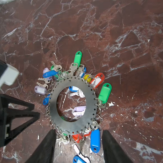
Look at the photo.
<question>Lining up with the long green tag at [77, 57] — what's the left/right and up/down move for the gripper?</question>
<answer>About 4 mm right and 19 mm up.</answer>
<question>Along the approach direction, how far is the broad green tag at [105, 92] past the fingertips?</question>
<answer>Around 131 mm to go.</answer>
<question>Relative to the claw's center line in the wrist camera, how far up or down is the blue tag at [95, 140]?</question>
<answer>Shift 122 mm down to line up.</answer>
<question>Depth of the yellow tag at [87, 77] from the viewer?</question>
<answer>About 252 mm from the camera.</answer>
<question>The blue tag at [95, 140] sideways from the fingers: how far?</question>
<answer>Just about 42 mm right.</answer>
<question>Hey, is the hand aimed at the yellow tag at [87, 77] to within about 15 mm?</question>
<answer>No</answer>
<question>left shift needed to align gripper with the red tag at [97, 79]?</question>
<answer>No</answer>
